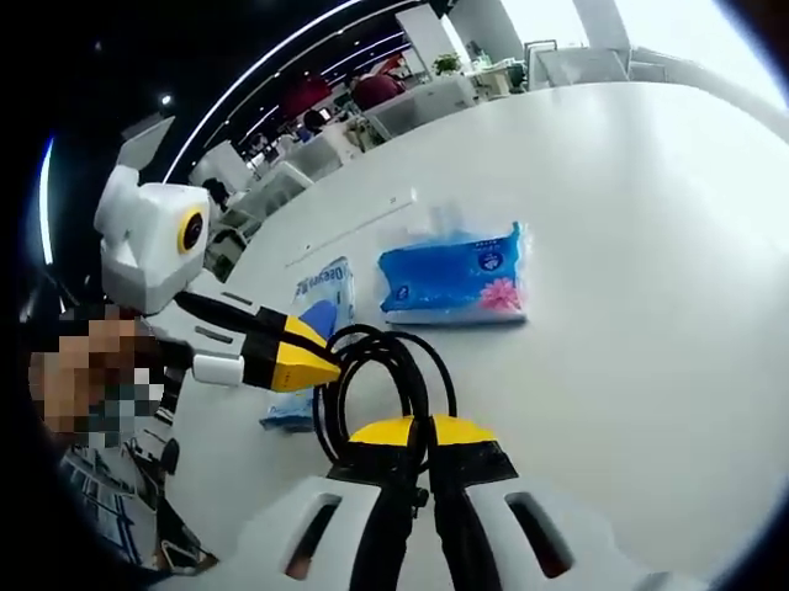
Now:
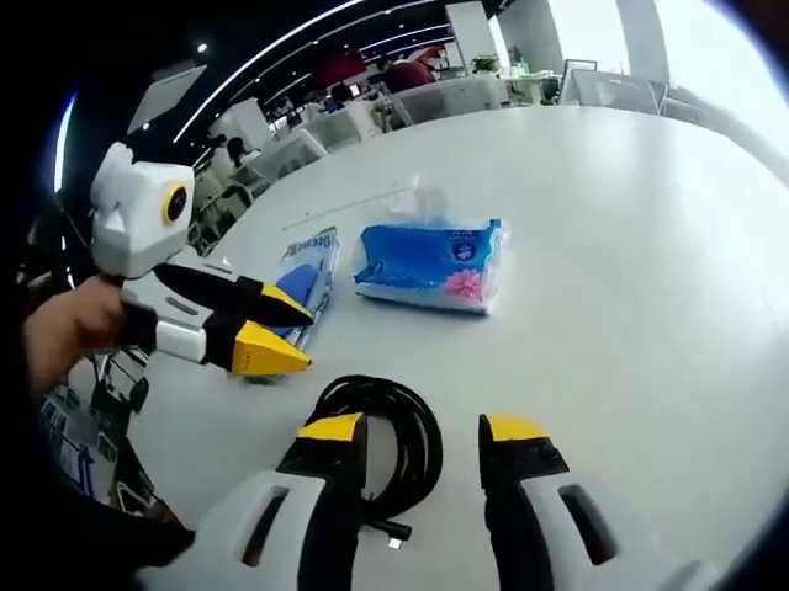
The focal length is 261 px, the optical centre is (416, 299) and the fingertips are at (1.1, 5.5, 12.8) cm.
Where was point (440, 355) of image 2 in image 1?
[487, 372]
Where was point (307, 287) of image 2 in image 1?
[330, 323]
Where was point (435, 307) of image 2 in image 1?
[472, 323]
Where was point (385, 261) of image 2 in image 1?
[409, 285]
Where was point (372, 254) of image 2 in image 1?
[394, 279]
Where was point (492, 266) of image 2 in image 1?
[522, 272]
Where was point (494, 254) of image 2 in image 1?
[522, 259]
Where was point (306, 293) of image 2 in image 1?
[330, 330]
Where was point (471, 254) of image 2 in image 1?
[498, 262]
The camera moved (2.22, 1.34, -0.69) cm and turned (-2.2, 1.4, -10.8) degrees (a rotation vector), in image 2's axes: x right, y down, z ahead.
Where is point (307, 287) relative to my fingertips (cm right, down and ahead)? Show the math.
Same point in image 1: (330, 323)
Lens distortion: too large to triangulate
Estimated depth ≈ 31.0 cm
Right of the camera ≈ -13.8 cm
Down from the camera ≈ -1.6 cm
Offset = (right, down, depth) - fingertips = (-13.8, -1.6, 31.0) - (1.1, 5.5, 12.8) = (-14.9, -7.1, 18.2) cm
Between the fingers? no
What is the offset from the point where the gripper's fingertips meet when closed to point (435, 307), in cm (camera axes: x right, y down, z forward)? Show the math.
Same point in image 1: (472, 323)
Lens distortion: small
Without the rotation = (472, 323) rotated by (2.2, -1.4, 10.8) degrees = (461, 322)
Shift in x = 461 - 435 = 26 px
Pixels from centre = 461 - 416 = 45 px
Depth = (focal length · move right - pixels from centre · move ahead) / shift = (261 · 2.22 - 45 · (-0.69)) / 26 = (579.42 - (-31.05)) / 26 = 610.47 / 26 = 23.5 cm
Right of the camera = (x - centre x) · depth / focal length = (435 - 416) · 23.5 / 261 = 1.7 cm
Down from the camera = (y - centre y) · depth / focal length = (307 - 299) · 23.5 / 261 = 0.7 cm
Offset = (right, down, depth) - fingertips = (1.7, 0.7, 23.5) - (1.1, 5.5, 12.8) = (0.6, -4.8, 10.7) cm
Between the fingers? no
